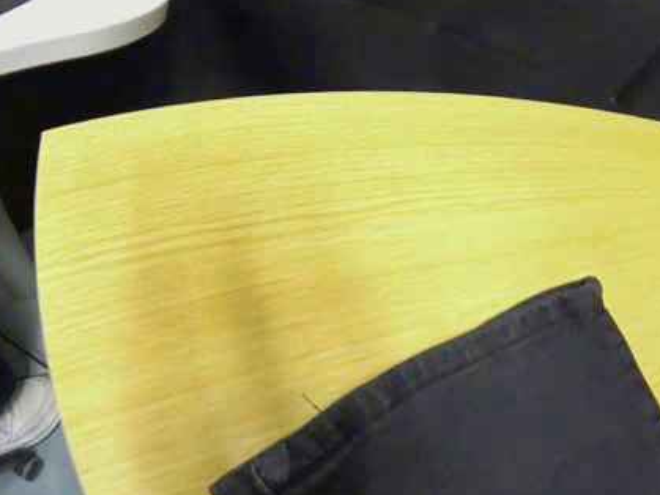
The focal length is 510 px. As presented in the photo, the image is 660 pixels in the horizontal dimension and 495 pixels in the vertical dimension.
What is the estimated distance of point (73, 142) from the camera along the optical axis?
8.48 inches

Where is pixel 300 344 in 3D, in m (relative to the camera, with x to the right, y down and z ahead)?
(-0.011, 0.037, 0.172)

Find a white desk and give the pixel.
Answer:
(88, 0)

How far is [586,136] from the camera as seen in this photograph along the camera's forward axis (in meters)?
0.30

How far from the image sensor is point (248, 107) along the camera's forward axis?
24.5cm

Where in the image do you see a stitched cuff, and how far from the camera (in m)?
[404,383], 0.164 m

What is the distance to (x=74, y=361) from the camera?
0.15m

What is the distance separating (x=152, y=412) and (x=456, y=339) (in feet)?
0.37

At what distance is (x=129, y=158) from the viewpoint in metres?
0.21

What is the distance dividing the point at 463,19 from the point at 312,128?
42.5cm

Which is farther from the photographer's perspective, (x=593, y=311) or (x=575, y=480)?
(x=593, y=311)

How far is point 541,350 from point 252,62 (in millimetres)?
591

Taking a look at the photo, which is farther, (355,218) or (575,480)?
(355,218)

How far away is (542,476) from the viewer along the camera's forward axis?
0.15 metres

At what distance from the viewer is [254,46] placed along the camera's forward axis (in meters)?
0.61

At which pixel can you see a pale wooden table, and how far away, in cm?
(215, 216), 19.9 cm

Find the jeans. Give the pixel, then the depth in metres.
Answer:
(482, 468), 0.149 metres

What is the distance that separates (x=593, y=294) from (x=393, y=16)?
1.614 feet

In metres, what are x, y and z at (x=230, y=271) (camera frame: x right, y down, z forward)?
(-0.037, 0.009, 0.185)

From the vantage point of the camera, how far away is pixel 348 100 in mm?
264
